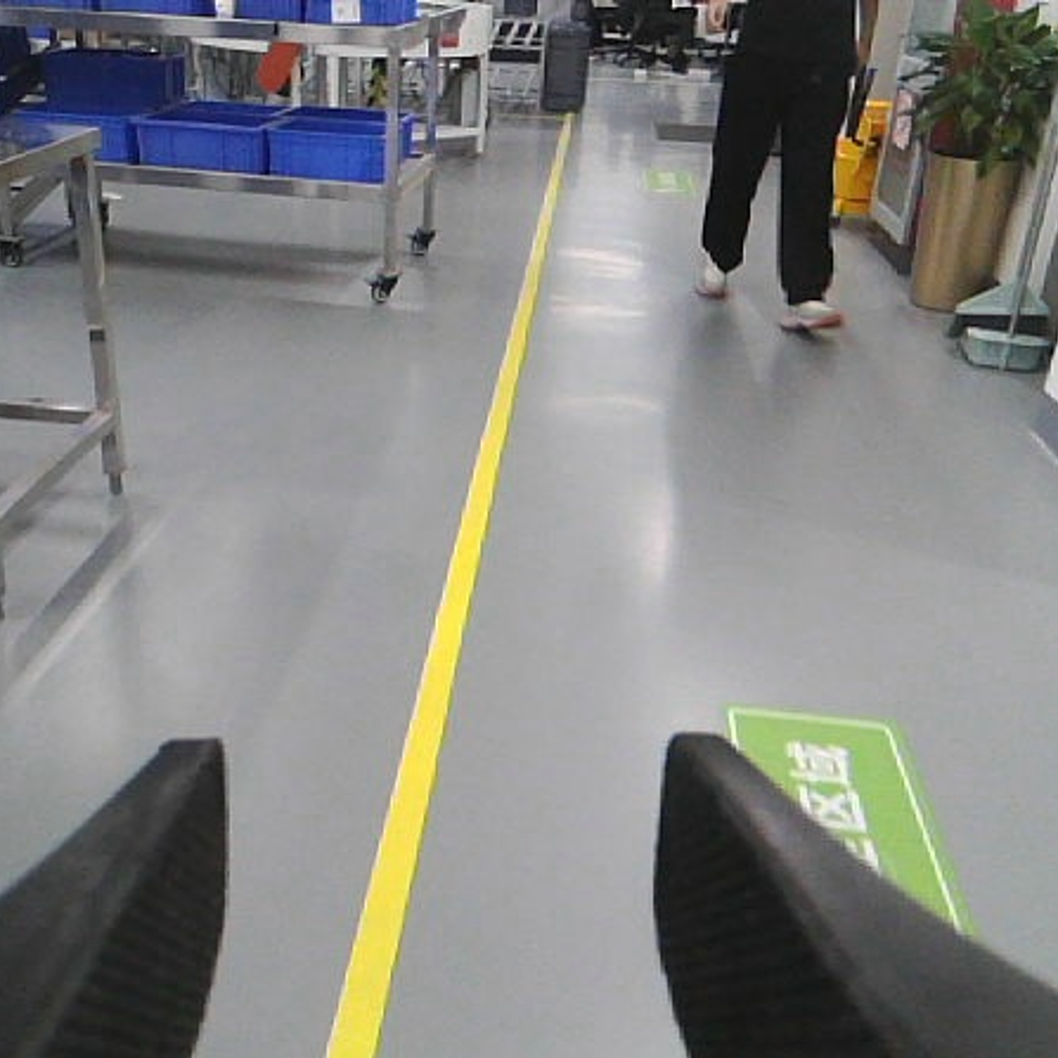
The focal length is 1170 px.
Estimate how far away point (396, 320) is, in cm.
392.6
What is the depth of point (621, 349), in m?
3.739
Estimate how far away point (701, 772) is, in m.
0.107
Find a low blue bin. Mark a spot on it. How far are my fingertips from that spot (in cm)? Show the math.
Where the fingertips would meet: pixel (442, 822), depth ~ 12.0 cm
Low blue bin: pixel (192, 136), depth ~ 407.6 cm
Forward = object depth - fingertip depth = 407.6 - 12.0 = 395.6 cm
Right of the fingertips ~ -86.3 cm
Down from the fingertips ~ -140.1 cm
Distance = sqrt(forward**2 + right**2 + down**2) = sqrt(395.6**2 + (-86.3)**2 + (-140.1)**2) = 428.5 cm
